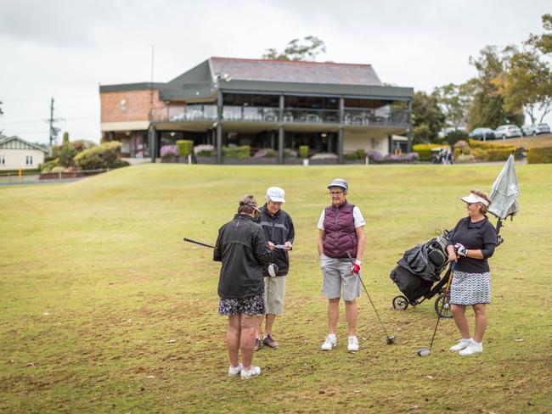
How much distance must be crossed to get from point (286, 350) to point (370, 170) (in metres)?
24.3

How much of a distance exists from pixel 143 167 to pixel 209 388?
3279cm

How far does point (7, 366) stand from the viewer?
736 centimetres

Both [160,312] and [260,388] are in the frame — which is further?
[160,312]

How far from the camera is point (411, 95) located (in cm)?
4534

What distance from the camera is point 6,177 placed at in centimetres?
4506

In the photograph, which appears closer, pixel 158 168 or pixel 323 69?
pixel 158 168

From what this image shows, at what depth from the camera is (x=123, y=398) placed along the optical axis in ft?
20.7

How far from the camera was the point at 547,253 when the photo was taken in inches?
509

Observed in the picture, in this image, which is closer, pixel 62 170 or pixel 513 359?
pixel 513 359

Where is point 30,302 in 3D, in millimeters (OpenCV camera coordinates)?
(-4018, 1562, 10562)

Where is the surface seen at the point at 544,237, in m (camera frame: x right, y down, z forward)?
(6.02, 0.69, 14.48)

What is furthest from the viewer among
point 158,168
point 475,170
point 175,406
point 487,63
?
point 487,63

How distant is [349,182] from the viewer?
28.1 metres

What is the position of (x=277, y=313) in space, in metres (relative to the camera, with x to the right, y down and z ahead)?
(0.02, 1.29, 7.84)

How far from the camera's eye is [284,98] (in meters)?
46.8

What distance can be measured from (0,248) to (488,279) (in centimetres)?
1279

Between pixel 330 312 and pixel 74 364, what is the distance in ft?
9.95

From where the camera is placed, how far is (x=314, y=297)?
10.5 m

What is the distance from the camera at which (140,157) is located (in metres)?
53.7

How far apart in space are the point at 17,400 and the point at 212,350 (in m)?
2.31

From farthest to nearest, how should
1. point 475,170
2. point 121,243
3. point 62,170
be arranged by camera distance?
point 62,170 → point 475,170 → point 121,243

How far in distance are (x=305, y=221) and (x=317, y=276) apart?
670cm
